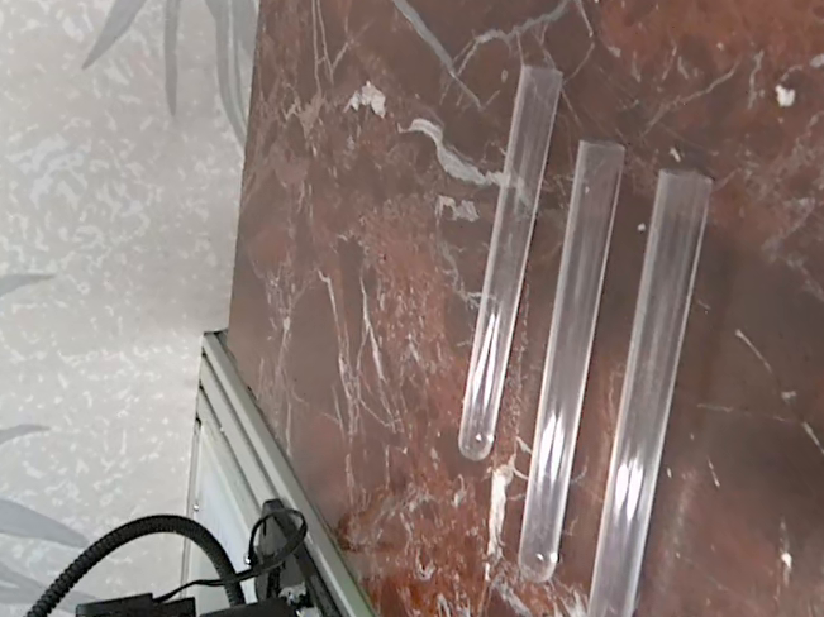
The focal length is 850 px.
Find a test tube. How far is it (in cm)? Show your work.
Location: (601, 156)
Endpoints: (530, 577), (602, 142)
Apparent size = √((602 − 530)² + (577 − 142)²) = 441 px
True size ≈ 15.4 cm
Depth = focal length × true size ÷ apparent size = 850 × 15.4 ÷ 441 = 29.7 cm
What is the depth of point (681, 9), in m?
0.26
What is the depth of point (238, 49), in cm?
68.9
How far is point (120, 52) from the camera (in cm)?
65.0
